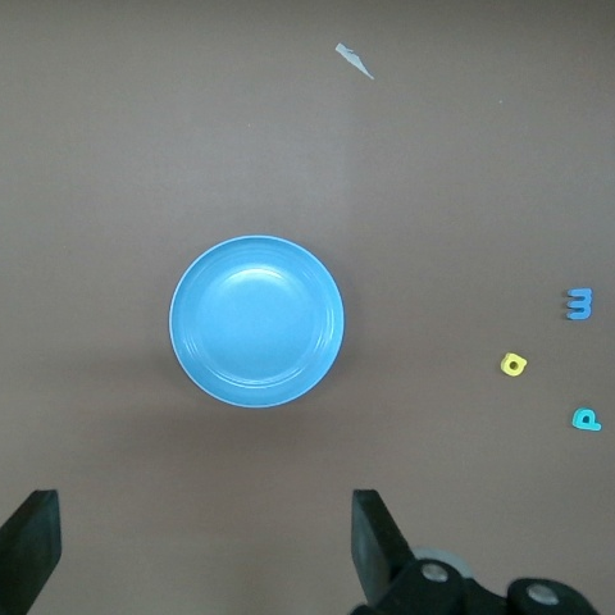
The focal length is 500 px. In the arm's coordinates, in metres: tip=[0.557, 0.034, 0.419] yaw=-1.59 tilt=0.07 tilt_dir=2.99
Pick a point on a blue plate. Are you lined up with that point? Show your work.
Blue plate: pixel (255, 314)
Going straight down, the gripper lands at: (232, 311)
Gap right in the picture ≈ 0.026 m
Gap up in the picture ≈ -0.003 m
Picture right, in the arm's axes = (cos(yaw), sin(yaw)) = (cos(-1.59), sin(-1.59)) = (-0.019, -1.000)
Picture up, in the arm's axes = (-sin(yaw), cos(yaw)) = (1.000, -0.019)
Move = gap right * picture right + gap up * picture up = 0.026 * (-0.019, -1.000) + (-0.003) * (1.000, -0.019) = (-0.003, -0.026) m
Goal = tip + move = (0.557, 0.034) + (-0.003, -0.026) = (0.554, 0.008) m
Distance to move = sqrt((-0.003)^2 + (-0.026)^2) = 0.026 m
Lined up (within 0.02 m)? 0.026 >= 0.02, so no
